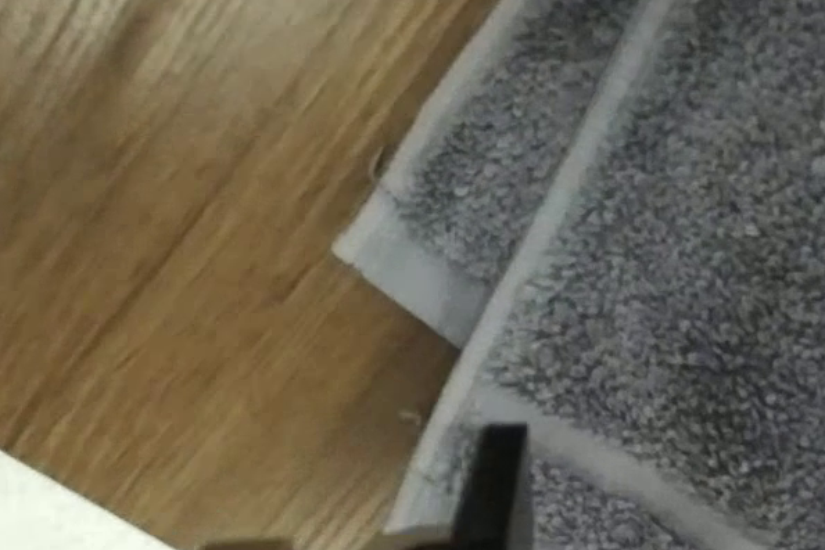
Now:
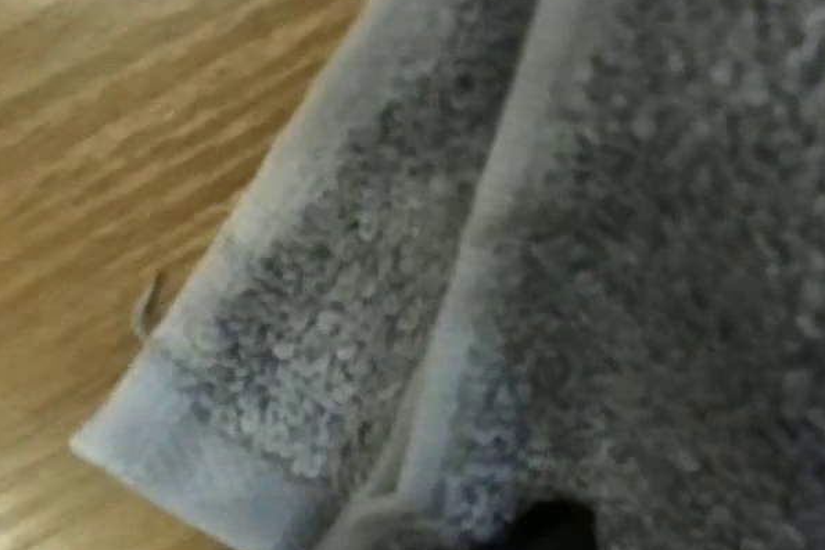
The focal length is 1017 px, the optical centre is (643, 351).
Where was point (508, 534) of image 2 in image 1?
on the gripper
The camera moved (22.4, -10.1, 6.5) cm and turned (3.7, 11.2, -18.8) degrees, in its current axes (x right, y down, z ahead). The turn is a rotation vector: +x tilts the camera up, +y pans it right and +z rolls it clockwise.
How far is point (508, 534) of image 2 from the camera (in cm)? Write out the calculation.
In image 1: it moves with the camera, so can't triangulate
Estimated depth ≈ 12.5 cm
